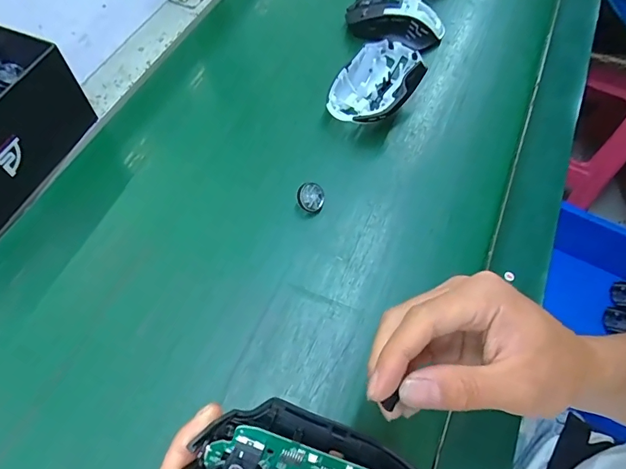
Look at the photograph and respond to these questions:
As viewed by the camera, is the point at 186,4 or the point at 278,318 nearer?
the point at 278,318

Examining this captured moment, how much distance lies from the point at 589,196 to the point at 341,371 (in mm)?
1172

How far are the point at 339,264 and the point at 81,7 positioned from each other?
471 millimetres

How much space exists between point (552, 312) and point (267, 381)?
3.323 feet

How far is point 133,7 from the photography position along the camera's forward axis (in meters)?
0.54

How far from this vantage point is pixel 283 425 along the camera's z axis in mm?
206

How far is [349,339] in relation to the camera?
344mm

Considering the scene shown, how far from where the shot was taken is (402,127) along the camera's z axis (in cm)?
45.4

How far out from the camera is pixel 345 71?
0.45 m

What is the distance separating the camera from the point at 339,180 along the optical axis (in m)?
0.41

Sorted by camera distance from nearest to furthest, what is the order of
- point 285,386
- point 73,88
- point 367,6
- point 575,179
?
point 285,386
point 73,88
point 367,6
point 575,179

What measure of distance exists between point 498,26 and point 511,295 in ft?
1.47

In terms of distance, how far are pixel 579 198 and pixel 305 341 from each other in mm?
1170

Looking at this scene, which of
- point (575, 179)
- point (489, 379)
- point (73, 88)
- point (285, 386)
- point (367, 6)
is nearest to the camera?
point (489, 379)

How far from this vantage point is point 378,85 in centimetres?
46.7

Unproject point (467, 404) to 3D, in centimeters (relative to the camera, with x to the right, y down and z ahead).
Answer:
(7.2, 8.0, 20.2)

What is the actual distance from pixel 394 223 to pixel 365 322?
0.10 metres

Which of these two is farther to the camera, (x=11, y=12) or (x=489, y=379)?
(x=11, y=12)

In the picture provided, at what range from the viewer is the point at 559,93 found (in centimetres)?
48.1

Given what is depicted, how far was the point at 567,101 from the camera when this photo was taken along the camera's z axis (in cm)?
47.4

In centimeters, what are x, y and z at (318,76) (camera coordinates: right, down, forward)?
(0.7, -17.5, 47.5)

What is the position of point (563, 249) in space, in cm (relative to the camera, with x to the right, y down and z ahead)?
(59.7, 3.7, 102.7)

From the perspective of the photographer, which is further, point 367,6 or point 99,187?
point 367,6
